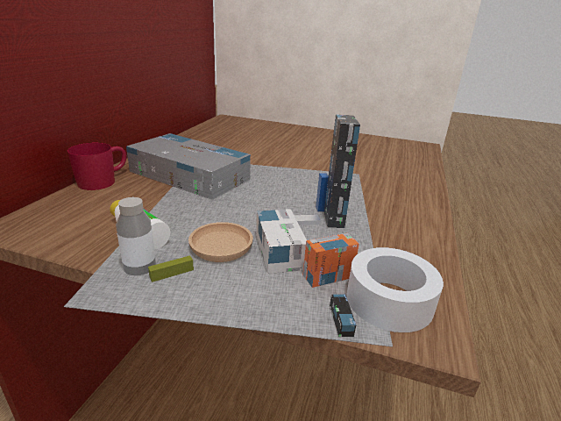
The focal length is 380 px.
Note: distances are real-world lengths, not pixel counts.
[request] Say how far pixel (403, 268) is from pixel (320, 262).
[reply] 0.119 m
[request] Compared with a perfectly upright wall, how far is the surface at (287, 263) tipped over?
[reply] 0°
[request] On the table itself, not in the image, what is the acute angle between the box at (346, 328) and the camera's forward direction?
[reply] 6°
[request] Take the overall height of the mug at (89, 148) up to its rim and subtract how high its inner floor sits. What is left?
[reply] 0.074 m
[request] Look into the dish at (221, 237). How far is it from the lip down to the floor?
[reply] 0.013 m
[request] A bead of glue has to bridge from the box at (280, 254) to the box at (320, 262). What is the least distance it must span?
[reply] 0.010 m
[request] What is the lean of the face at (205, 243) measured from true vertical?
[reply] 90°
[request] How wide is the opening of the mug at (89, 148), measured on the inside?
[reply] 0.078 m
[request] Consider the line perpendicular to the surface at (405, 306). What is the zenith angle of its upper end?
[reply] 88°
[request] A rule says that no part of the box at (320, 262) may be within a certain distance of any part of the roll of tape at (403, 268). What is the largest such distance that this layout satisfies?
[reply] 0.004 m
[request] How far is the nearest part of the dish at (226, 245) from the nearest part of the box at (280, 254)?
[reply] 0.011 m
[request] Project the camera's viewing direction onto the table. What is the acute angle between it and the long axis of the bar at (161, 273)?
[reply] 57°
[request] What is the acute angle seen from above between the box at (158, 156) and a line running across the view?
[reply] 31°
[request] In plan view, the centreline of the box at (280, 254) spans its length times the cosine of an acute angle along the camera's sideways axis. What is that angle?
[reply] 78°
